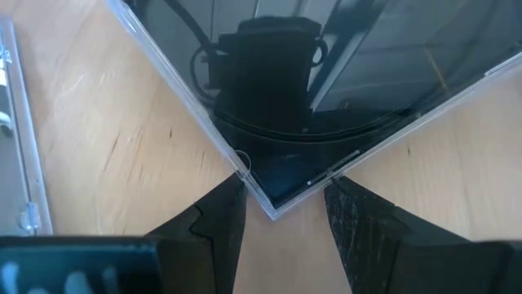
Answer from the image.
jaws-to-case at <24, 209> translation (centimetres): left by 10.1 / down by 0.2 / back by 1.1
